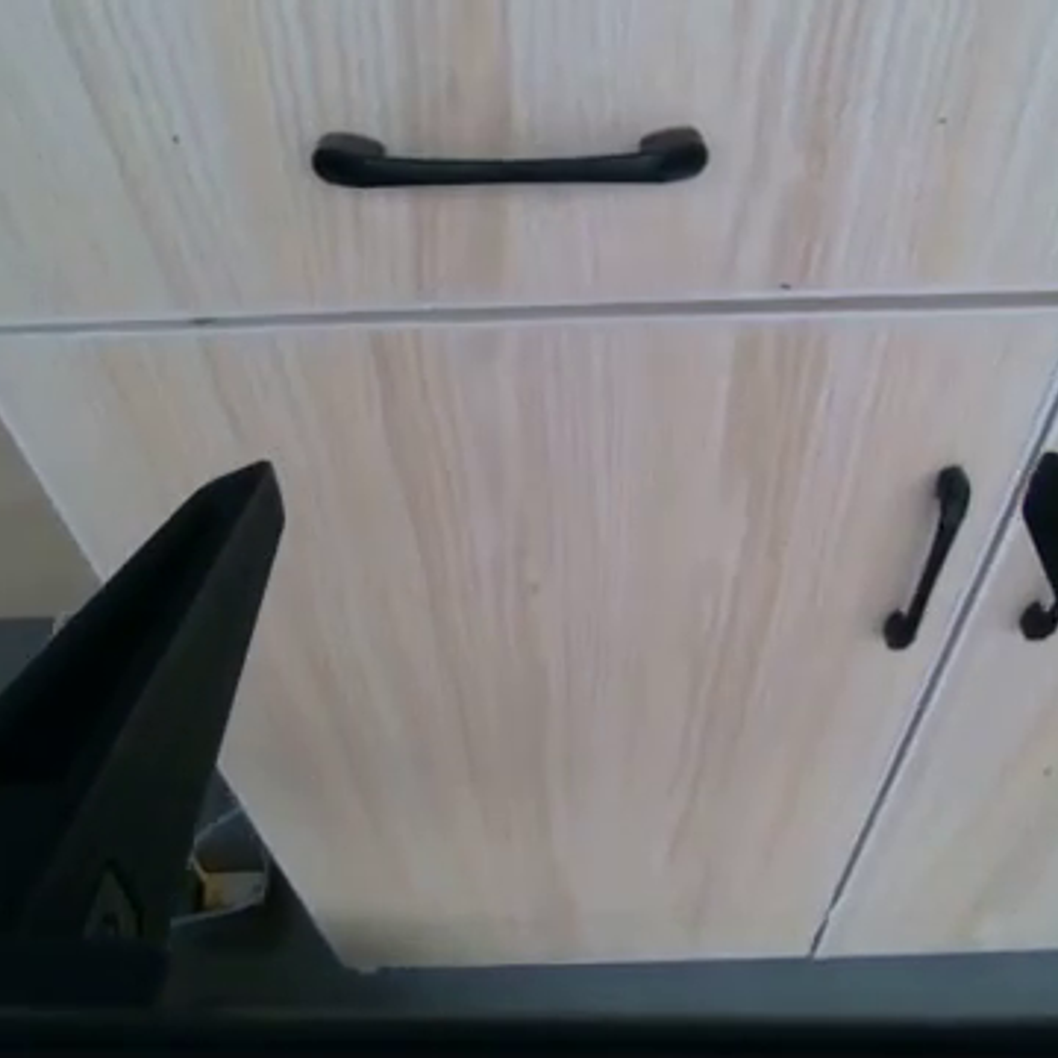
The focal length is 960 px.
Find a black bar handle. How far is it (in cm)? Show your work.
Position in the image: (354, 163)
Edges: (312, 161), (706, 155)
Size in pixels = sqrt((706 - 312)**2 + (161 - 155)**2) = 394 px
Real size ~ 13.7 cm
Depth = focal length * real size / size in pixels = 960 * 13.7 / 394 = 33.4 cm
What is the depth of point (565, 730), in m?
0.65
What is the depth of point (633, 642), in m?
0.58
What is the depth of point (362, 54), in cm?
31.2
